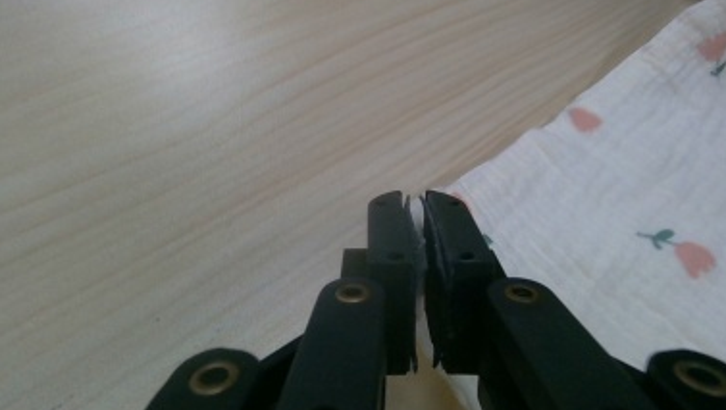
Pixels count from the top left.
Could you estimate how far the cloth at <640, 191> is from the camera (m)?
0.167
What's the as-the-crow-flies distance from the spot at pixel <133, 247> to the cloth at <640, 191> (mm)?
190
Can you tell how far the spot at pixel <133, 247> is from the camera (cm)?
13.2
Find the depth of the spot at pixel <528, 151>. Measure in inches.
6.8
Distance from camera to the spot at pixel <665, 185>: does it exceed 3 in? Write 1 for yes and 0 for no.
1
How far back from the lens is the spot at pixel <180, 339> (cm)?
12.0
